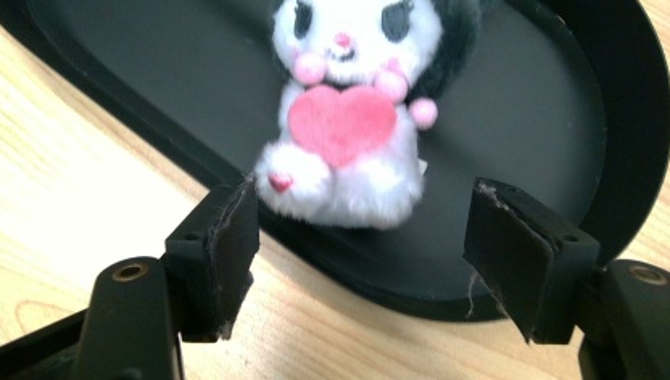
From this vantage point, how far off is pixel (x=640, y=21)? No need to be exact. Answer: 13 cm.
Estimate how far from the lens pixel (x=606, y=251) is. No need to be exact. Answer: 12 cm.
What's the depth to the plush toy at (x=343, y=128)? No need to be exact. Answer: 10 cm.
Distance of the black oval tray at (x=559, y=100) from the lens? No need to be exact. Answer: 15 cm.
